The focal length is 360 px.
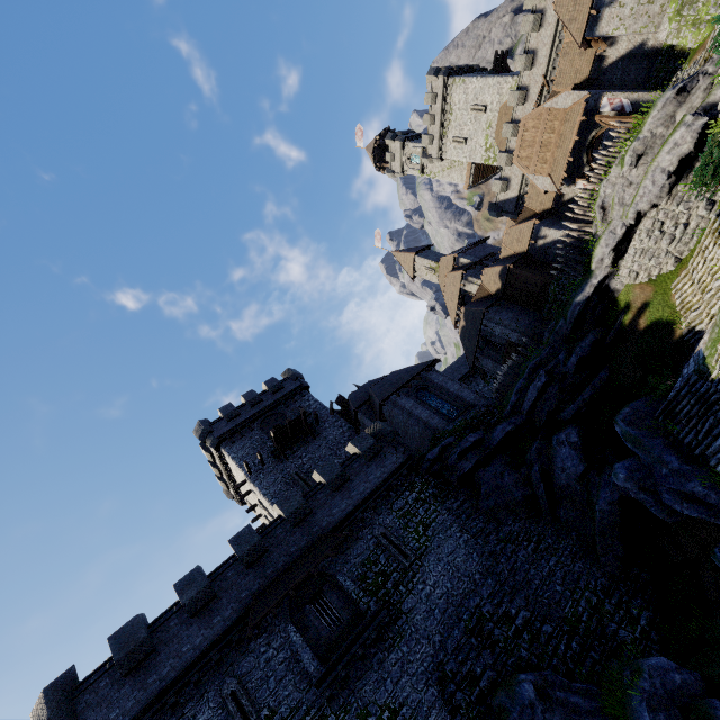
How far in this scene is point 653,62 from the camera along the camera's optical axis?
77.8 feet

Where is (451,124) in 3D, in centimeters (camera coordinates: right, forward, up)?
(1318, 5175, 3388)

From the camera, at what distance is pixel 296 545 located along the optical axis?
1952 cm

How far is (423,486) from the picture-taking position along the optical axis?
2233 cm

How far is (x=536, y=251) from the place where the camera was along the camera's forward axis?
3192 cm

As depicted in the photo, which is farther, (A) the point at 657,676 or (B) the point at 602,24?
(B) the point at 602,24

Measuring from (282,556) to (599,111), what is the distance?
3434 centimetres

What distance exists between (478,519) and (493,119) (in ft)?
165

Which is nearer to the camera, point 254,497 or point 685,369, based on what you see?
point 685,369

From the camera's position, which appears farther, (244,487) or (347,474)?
(244,487)

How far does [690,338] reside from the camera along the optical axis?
54.7ft

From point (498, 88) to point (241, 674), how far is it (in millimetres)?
60917

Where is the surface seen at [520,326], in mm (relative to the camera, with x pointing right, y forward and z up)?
(13269, 29797, 2747)

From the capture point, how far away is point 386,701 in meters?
14.9

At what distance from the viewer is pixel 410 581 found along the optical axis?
18.3 metres

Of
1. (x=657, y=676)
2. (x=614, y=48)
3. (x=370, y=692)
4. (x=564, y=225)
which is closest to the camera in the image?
(x=657, y=676)

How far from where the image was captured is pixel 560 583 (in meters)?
17.3

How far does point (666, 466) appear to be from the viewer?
13.9 meters

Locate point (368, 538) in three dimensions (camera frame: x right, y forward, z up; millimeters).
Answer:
(469, 20031, -9922)

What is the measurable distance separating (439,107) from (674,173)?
43884 mm

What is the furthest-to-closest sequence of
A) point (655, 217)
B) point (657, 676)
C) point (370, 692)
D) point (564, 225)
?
point (564, 225), point (655, 217), point (370, 692), point (657, 676)

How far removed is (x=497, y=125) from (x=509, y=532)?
49948mm

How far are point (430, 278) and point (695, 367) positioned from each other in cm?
3738
